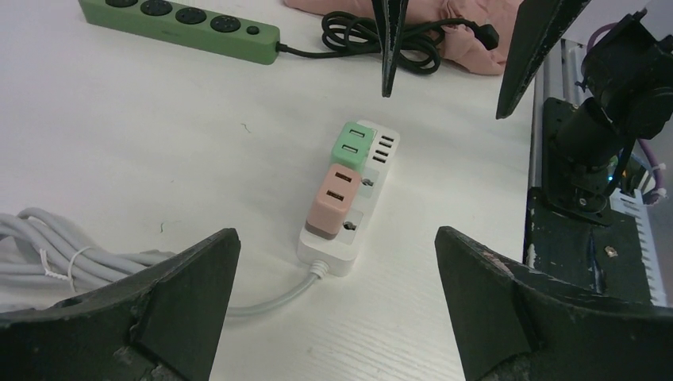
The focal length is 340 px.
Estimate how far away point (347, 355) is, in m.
0.251
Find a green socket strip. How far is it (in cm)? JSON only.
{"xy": [162, 20], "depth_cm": 41.5}
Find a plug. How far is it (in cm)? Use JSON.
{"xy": [332, 202], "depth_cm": 23.7}
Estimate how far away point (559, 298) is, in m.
0.074
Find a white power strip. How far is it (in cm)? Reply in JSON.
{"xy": [337, 250], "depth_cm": 26.6}
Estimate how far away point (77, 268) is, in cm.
23.0
